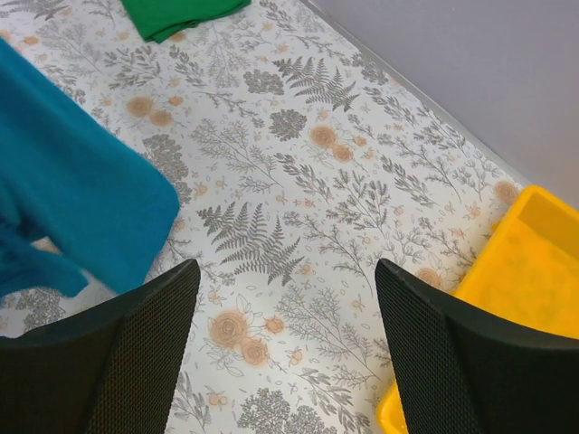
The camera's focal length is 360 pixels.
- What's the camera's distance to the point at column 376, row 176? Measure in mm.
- 529 mm
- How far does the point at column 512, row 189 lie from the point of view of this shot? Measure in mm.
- 538 mm
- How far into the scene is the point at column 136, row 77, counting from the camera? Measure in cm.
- 56.9 cm
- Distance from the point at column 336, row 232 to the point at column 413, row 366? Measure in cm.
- 38.6 cm
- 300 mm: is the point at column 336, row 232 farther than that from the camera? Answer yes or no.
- Yes
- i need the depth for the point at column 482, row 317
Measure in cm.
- 8.6 cm
